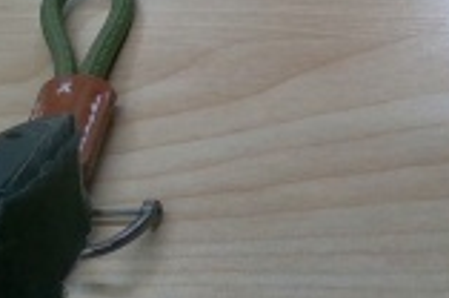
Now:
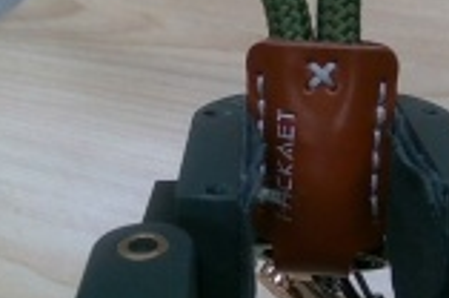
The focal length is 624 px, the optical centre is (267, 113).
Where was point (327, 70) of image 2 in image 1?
moved
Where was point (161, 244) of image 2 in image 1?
on the gripper
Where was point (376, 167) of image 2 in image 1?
moved
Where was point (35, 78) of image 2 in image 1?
out of view
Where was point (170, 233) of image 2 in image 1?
on the gripper
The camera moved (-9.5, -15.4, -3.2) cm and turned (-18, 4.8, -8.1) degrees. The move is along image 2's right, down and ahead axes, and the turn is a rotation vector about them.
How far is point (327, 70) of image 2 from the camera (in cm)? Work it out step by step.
Same point in image 1: it moved, so can't triangulate
Depth by eye ≈ 8.5 cm
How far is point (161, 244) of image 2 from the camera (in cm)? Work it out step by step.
Same point in image 1: it moves with the camera, so can't triangulate
Depth by eye ≈ 7.0 cm
